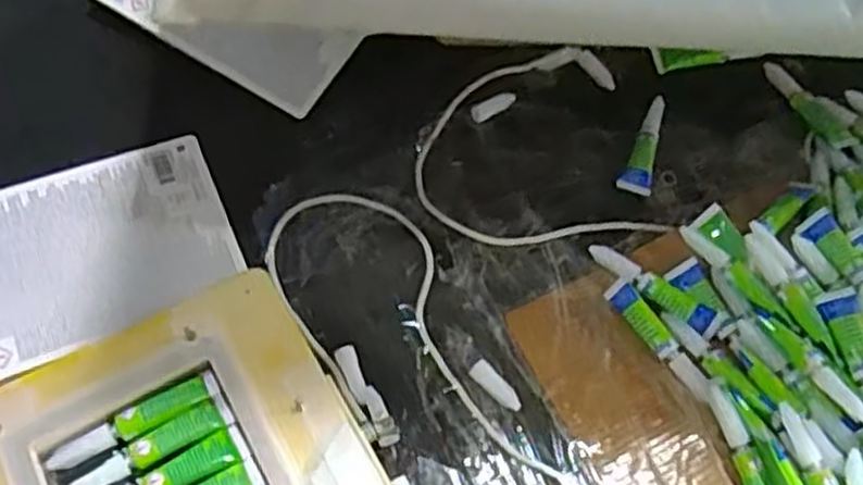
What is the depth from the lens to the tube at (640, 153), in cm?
51.9
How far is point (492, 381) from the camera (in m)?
0.43
